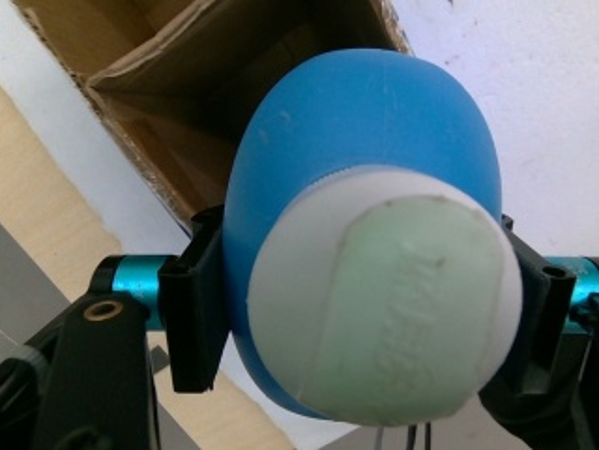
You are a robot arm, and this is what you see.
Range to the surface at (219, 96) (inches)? 11.5 in
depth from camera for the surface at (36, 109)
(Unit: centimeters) 30.7 cm
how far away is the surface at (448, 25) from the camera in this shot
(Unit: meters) 0.277 m
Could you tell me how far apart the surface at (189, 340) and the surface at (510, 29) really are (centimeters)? 30.3 cm
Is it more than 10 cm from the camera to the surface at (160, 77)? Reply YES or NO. YES
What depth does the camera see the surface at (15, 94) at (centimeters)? 30.4 cm
